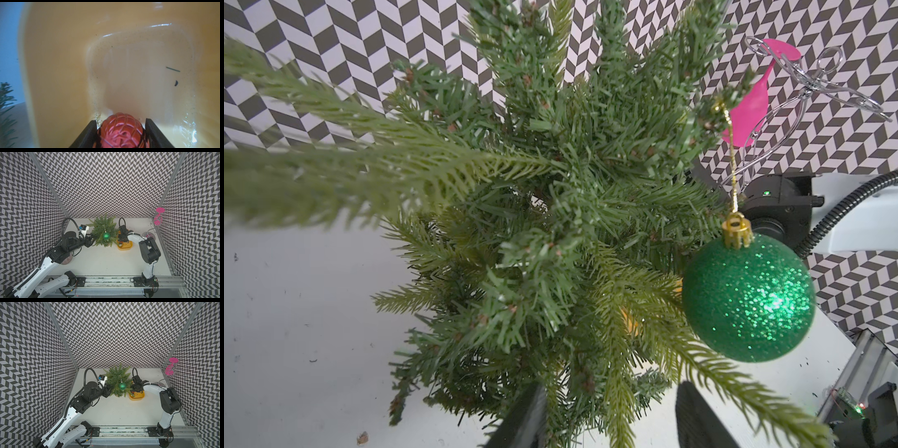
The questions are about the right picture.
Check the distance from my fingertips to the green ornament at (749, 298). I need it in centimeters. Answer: 7.8 cm
